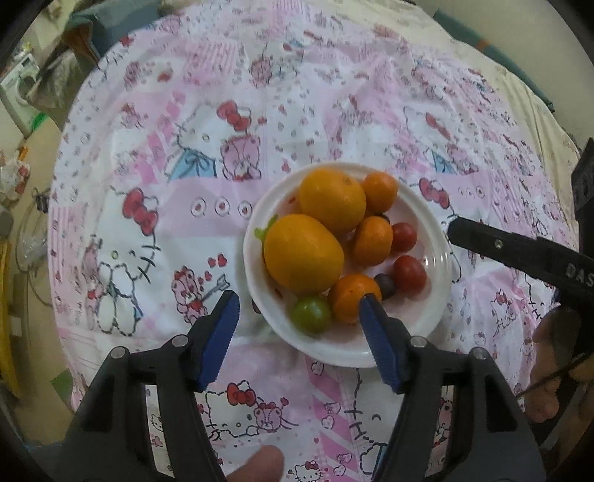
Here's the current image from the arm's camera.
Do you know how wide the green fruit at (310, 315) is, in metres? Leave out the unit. 0.031
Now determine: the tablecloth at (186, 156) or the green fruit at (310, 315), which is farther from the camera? tablecloth
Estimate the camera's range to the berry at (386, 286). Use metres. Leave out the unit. 0.190
